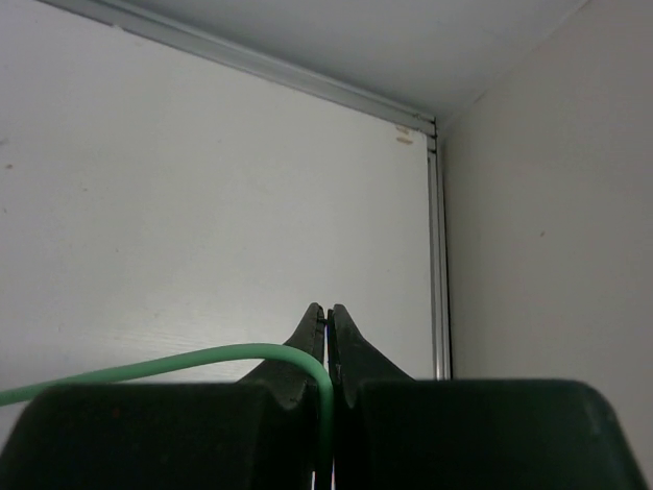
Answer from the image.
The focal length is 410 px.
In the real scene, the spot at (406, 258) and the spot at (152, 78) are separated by 40.8 cm, point to point.
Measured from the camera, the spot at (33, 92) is 44.0 cm away.
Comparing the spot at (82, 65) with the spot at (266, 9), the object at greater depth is the spot at (266, 9).
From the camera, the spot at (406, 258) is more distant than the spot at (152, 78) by 9.7 cm.
